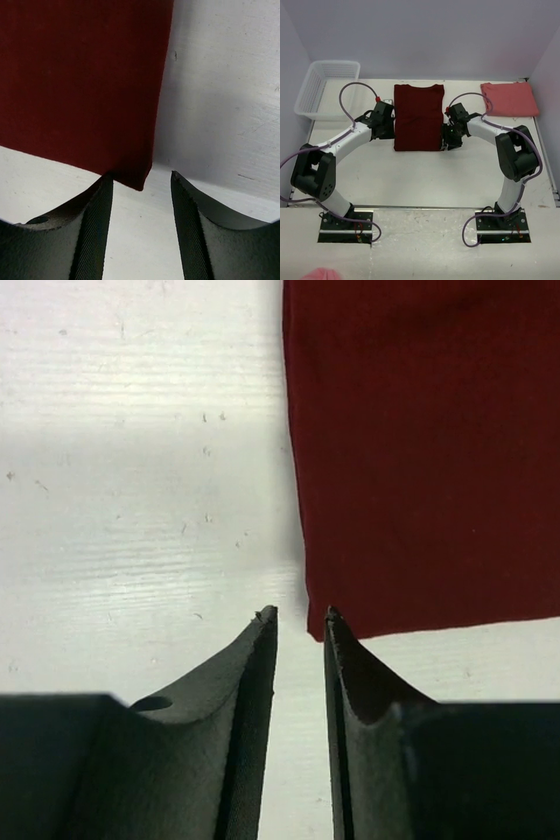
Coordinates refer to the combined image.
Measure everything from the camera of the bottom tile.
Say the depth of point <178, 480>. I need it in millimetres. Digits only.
209
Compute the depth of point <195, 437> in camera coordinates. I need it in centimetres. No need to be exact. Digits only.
20
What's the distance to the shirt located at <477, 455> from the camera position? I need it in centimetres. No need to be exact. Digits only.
20
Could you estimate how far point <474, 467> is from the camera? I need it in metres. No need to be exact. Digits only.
0.20
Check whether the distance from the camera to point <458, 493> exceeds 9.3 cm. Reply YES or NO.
YES
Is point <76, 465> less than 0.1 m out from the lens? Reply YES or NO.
NO
